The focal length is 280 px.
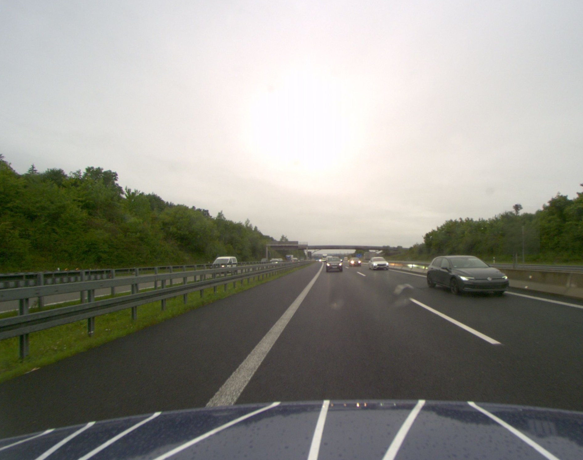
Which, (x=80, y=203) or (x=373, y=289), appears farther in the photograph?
(x=80, y=203)

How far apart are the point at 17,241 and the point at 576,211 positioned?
66.5 metres

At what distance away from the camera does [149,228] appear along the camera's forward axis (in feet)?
160

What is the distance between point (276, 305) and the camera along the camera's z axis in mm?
9868

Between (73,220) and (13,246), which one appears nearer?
(13,246)

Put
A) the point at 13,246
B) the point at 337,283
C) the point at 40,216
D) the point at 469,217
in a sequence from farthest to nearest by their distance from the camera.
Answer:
the point at 469,217
the point at 40,216
the point at 13,246
the point at 337,283

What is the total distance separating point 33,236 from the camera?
35.1 metres

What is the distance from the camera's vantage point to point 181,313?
8.99m

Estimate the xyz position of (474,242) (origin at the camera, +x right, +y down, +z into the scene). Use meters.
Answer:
(40.08, 2.80, 56.37)

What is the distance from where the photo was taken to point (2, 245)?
32597 millimetres

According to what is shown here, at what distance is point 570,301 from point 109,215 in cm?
5073

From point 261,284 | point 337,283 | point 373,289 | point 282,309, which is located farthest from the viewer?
point 261,284

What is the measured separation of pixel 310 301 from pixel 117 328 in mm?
5960

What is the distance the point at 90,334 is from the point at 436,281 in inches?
470

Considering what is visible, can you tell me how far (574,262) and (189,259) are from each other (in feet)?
201

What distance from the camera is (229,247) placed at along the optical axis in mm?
78218

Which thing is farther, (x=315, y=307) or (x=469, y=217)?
(x=469, y=217)

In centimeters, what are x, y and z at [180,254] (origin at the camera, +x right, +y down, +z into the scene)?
(-1985, 476, 5487)

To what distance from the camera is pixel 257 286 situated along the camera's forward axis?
17328mm

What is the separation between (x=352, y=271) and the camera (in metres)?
28.0

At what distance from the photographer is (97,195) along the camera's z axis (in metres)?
45.4

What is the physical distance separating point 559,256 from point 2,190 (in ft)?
230

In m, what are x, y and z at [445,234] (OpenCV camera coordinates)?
(42.39, 1.34, 72.36)
